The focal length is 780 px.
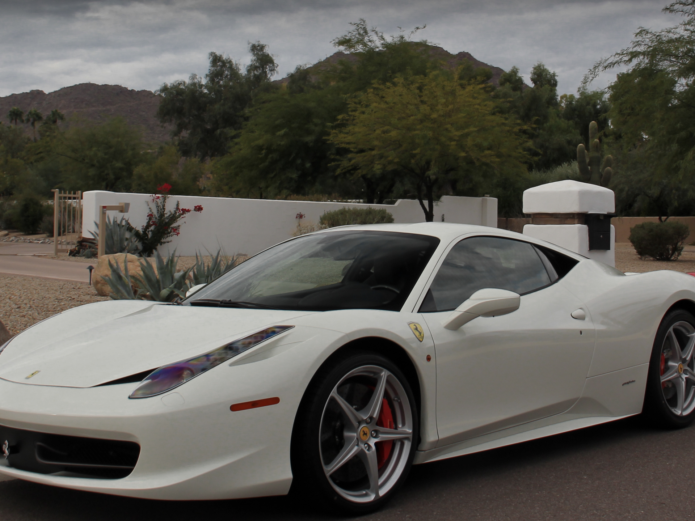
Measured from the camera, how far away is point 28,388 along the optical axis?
10.6ft

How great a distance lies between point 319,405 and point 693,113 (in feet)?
72.6

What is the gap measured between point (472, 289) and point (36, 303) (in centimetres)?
688

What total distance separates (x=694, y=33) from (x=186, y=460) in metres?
23.4

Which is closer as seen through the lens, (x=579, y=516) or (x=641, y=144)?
(x=579, y=516)

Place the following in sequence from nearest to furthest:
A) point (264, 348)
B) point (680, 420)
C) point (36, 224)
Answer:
point (264, 348)
point (680, 420)
point (36, 224)

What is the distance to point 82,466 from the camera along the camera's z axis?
3066 mm

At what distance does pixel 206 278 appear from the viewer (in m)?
8.76

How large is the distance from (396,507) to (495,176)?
23.9 m

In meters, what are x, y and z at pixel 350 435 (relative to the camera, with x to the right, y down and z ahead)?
(0.02, 0.77, 3.42)

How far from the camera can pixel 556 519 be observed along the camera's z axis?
345 centimetres

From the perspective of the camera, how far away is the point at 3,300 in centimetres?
952

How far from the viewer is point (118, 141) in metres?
42.4

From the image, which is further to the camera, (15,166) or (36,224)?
(15,166)

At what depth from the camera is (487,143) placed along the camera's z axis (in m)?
24.3

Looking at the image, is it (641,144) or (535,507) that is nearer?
(535,507)

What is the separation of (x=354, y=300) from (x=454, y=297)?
55 centimetres

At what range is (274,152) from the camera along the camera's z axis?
95.2 feet

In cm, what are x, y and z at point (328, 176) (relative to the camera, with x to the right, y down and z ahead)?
(-75, -324, 2995)

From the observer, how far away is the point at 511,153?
25.5 m

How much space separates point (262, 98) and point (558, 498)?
2881 cm

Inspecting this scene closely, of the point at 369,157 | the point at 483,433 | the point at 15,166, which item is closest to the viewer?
the point at 483,433

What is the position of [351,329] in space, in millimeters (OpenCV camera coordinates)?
(17, 303, 3434)
